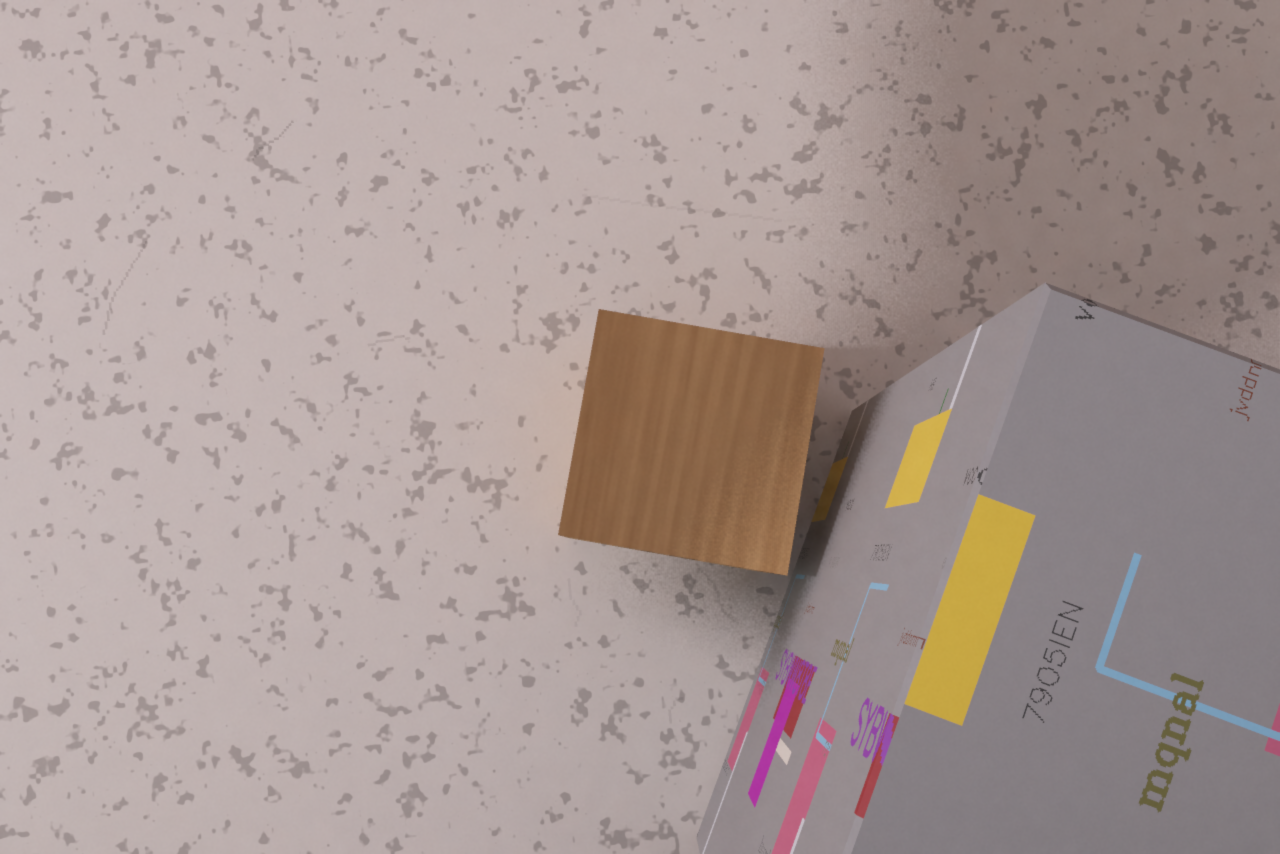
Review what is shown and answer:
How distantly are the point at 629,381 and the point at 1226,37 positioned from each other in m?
0.176

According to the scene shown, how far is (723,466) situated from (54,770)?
171 millimetres

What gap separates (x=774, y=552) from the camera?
0.895ft

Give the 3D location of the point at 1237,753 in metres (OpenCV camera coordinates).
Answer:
(0.072, 0.039, 0.164)

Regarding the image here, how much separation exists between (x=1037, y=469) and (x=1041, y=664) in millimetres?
24

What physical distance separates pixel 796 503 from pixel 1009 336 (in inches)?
3.93

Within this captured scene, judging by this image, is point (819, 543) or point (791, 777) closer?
point (791, 777)

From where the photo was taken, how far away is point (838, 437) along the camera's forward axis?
0.322m

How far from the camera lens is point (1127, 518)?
6.58 inches

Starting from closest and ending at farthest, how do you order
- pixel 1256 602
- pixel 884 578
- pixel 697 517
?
pixel 1256 602, pixel 884 578, pixel 697 517

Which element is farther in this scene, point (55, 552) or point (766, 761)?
point (55, 552)

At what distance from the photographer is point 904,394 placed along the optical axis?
25.0cm

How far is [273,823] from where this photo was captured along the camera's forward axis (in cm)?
31.3

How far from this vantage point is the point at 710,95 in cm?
32.9

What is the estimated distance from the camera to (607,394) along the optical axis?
0.904ft

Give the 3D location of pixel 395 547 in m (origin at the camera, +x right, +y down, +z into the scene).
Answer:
(-0.057, 0.028, 0.319)

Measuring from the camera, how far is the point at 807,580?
287mm
